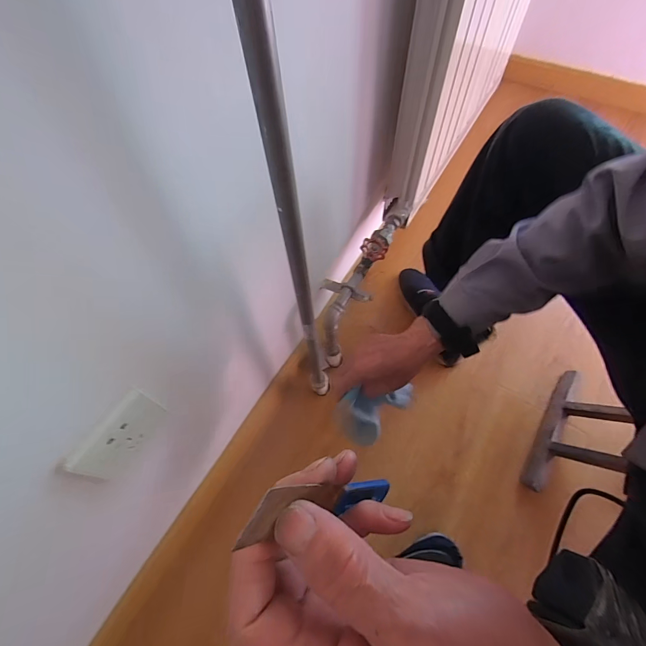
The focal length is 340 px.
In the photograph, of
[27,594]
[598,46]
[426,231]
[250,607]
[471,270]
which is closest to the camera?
[250,607]

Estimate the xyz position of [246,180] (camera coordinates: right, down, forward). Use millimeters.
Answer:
(-95, -178, 425)

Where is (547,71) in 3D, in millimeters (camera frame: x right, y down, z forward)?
(837, -941, 1264)

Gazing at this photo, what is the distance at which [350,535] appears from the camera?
0.13 metres

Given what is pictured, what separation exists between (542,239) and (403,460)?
508 millimetres

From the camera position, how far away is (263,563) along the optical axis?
13.3cm

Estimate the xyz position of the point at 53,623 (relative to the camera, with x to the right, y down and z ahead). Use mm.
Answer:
(-396, 442, 508)

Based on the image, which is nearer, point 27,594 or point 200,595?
point 27,594

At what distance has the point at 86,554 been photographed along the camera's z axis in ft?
1.83

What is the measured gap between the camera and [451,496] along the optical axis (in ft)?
2.13

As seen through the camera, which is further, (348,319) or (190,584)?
(348,319)

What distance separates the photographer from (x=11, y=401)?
476 millimetres

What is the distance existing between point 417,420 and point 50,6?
771mm

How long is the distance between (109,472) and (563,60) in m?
1.63

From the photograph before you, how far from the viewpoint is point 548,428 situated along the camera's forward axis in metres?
0.69

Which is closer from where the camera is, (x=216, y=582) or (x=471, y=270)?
(x=471, y=270)

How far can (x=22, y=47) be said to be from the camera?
297mm

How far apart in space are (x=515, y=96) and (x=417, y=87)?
1.11 meters

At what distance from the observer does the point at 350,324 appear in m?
0.82

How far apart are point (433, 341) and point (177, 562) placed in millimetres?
604

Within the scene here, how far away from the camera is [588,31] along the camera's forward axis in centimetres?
102.5

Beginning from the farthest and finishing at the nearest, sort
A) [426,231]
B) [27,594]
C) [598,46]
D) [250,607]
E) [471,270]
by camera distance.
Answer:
[426,231]
[598,46]
[27,594]
[471,270]
[250,607]

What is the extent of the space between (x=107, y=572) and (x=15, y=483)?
0.20m
